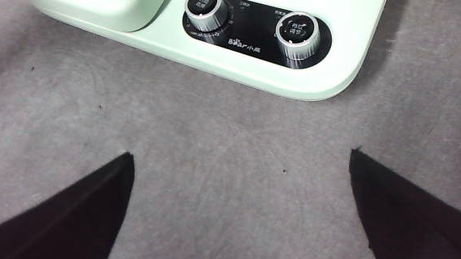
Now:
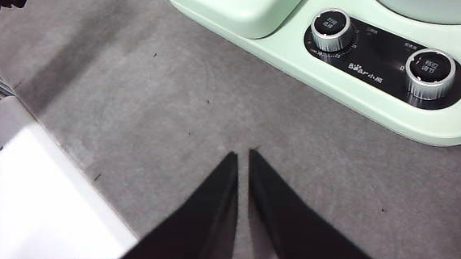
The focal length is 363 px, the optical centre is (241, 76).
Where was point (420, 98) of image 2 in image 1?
[294, 59]
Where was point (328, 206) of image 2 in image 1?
[236, 180]
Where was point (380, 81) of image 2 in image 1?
[258, 50]
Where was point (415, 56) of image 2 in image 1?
[283, 22]
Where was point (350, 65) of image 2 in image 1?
[230, 41]
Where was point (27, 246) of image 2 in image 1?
out of view
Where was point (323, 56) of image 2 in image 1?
[204, 37]
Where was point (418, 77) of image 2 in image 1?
[289, 41]
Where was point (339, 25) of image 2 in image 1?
[211, 3]
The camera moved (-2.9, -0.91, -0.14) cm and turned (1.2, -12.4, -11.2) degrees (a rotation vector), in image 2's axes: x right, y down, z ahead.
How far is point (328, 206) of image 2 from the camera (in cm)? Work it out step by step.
Same point in image 1: (236, 180)
Lens distortion: small
With the camera's turn undone = (236, 180) rotated by (-1.2, 12.4, 11.2) degrees = (294, 195)
Parallax in x = 294 - 328 = -34 px
Pixels from centre = 294 - 241 = 53 px
Depth = (focal length · move right - pixels from centre · move ahead) / parallax = (363 · (-2.9) - 53 · (-0.14)) / (-34) = (-1052.7 - (-7.42)) / (-34) = -1045.28 / (-34) = 30.7 cm
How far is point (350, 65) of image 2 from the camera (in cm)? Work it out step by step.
Same point in image 1: (230, 41)
Lens distortion: small
With the camera's turn undone = (230, 41) rotated by (-1.2, 12.4, 11.2) degrees = (315, 54)
Parallax in x = 315 - 350 = -35 px
Pixels from centre = 315 - 241 = 74 px
Depth = (focal length · move right - pixels from centre · move ahead) / parallax = (363 · (-2.9) - 74 · (-0.14)) / (-35) = (-1052.7 - (-10.36)) / (-35) = -1042.34 / (-35) = 29.8 cm
